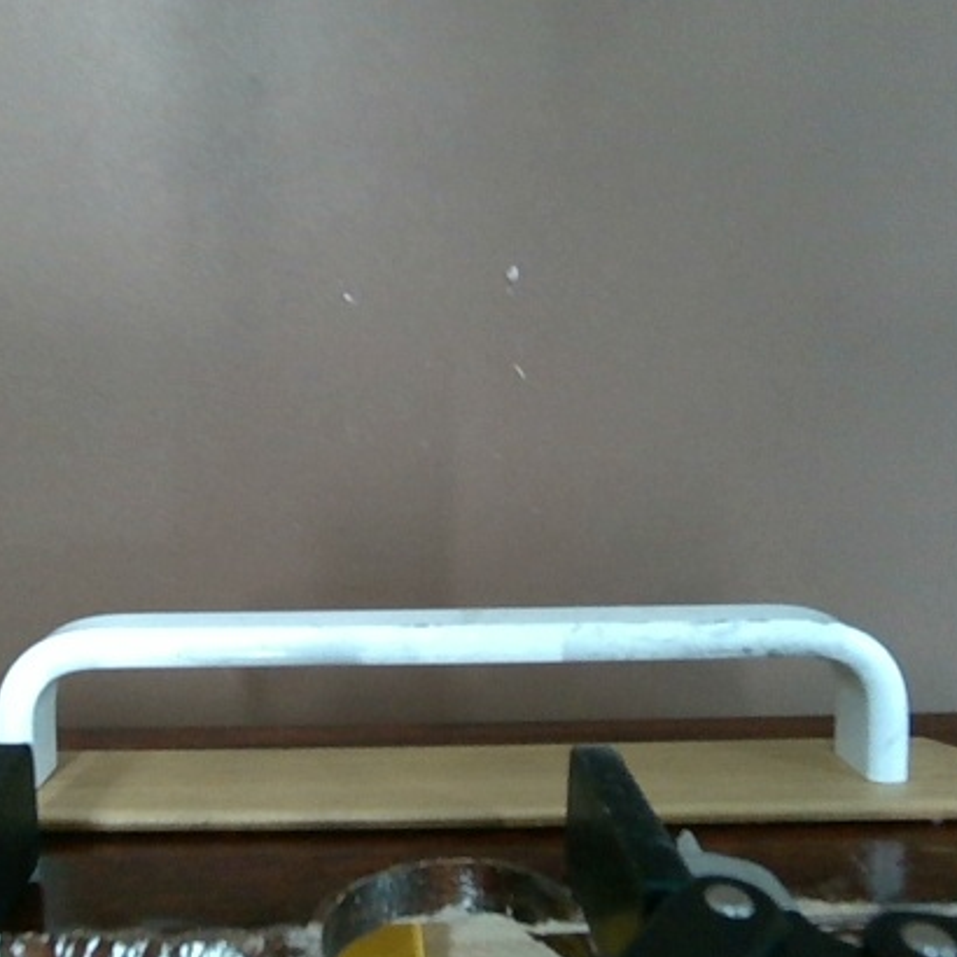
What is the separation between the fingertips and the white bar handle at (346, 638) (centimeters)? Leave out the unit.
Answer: 3
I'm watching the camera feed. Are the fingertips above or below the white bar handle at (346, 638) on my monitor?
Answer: below
